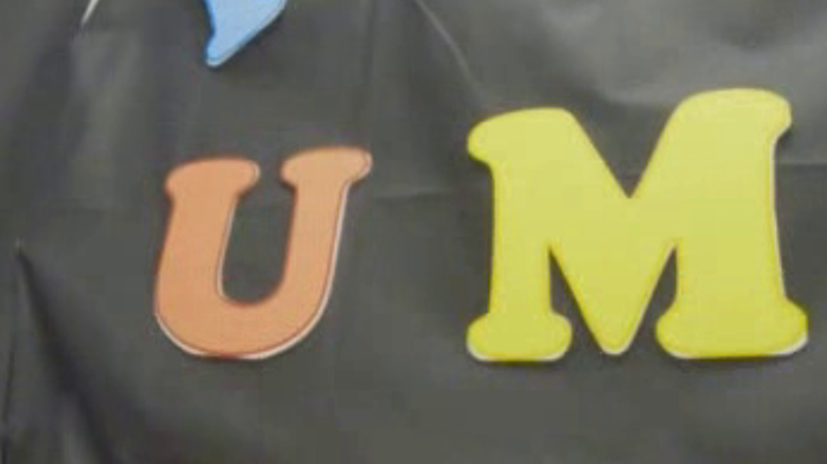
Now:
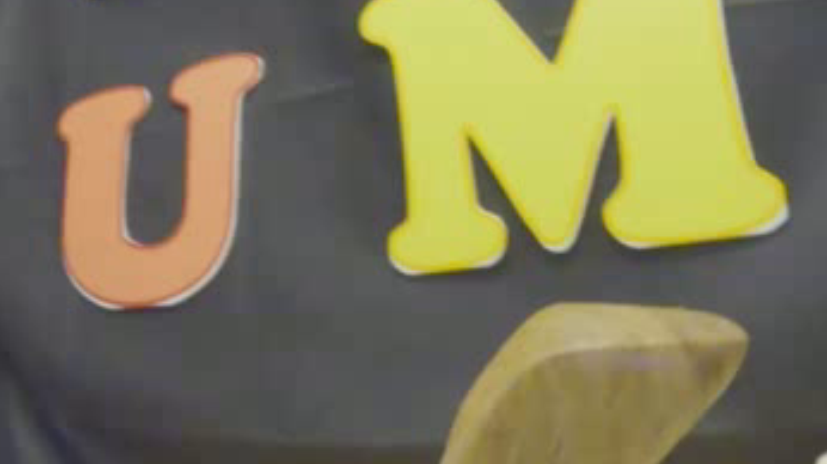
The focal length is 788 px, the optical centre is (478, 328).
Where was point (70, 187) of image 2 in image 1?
[170, 240]
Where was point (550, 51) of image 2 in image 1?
[629, 188]
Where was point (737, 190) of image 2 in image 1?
[768, 318]
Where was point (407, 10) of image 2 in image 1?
[511, 136]
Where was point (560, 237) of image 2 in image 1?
[617, 343]
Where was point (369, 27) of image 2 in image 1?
[475, 146]
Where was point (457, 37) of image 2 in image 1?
[552, 165]
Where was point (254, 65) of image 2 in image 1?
[363, 161]
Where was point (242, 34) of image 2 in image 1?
[354, 130]
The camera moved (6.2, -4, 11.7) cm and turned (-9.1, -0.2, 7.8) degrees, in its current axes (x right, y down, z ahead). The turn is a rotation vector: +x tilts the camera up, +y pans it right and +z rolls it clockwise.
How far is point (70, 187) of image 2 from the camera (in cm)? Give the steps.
Same point in image 1: (170, 240)
Lens distortion: too large to triangulate
Depth ≈ 87.4 cm
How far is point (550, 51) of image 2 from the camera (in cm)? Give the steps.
Same point in image 1: (629, 188)
Lens distortion: too large to triangulate
Depth ≈ 63.9 cm
